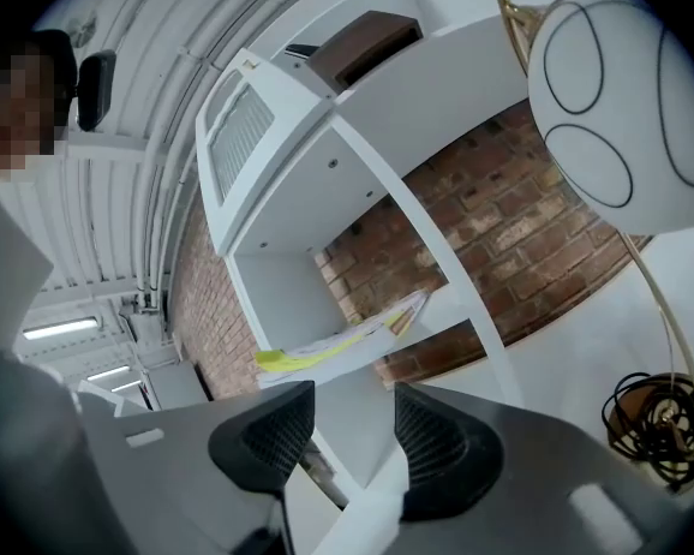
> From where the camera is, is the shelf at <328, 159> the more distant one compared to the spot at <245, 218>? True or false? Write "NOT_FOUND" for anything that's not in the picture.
False
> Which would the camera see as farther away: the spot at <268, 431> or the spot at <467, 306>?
The spot at <467, 306>
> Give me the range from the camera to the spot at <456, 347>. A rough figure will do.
39 centimeters
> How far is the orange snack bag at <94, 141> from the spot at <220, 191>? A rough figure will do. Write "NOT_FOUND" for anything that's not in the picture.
NOT_FOUND
